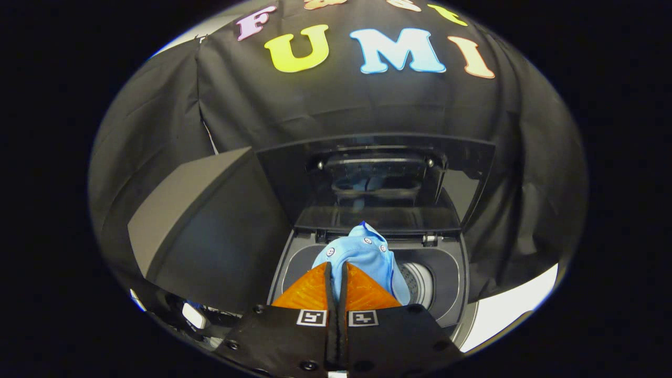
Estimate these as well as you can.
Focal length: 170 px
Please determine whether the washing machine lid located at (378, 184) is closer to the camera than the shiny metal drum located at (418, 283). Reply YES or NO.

YES

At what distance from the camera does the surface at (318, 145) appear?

Around 0.237 m

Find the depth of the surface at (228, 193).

Around 0.236 m

